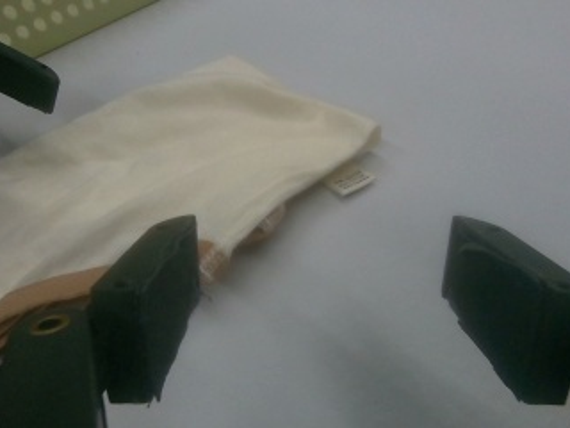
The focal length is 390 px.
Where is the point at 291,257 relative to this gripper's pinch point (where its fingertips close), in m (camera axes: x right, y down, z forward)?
(-0.007, 0.012, 0.052)

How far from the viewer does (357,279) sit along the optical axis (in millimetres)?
154

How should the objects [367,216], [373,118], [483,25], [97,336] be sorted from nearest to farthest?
1. [97,336]
2. [367,216]
3. [373,118]
4. [483,25]

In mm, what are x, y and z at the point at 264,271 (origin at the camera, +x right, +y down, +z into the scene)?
(-8, 24, 161)

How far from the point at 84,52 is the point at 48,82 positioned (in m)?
0.140

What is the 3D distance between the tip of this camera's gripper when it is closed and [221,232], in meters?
0.055

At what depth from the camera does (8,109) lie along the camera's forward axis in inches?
10.98

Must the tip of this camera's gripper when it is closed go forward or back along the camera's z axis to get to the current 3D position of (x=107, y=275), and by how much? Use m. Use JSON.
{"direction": "back", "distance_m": 0.041}

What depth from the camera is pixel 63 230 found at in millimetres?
174

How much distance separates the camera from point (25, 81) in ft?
0.682

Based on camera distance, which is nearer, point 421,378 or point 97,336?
point 97,336

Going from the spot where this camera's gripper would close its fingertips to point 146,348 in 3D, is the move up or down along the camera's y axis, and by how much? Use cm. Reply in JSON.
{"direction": "down", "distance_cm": 1.7}

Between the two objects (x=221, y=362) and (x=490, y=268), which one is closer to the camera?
(x=490, y=268)

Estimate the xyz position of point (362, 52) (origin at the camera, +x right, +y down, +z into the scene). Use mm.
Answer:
(54, -112, 267)

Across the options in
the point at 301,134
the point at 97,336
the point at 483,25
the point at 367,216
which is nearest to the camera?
the point at 97,336

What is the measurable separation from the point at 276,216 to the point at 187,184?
4.8 centimetres

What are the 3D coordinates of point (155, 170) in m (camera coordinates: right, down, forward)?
(-0.066, -0.022, 0.199)

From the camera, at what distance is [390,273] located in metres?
0.153

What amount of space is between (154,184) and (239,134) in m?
0.052

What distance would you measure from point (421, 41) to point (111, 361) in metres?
0.276

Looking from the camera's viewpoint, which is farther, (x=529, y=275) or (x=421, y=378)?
(x=421, y=378)

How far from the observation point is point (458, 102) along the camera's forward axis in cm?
21.8

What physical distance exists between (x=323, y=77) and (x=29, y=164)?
7.10 inches

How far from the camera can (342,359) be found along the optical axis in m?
0.133

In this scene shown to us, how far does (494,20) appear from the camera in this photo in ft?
0.894

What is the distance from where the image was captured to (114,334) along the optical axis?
6.7 centimetres

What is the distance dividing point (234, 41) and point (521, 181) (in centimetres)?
22.9
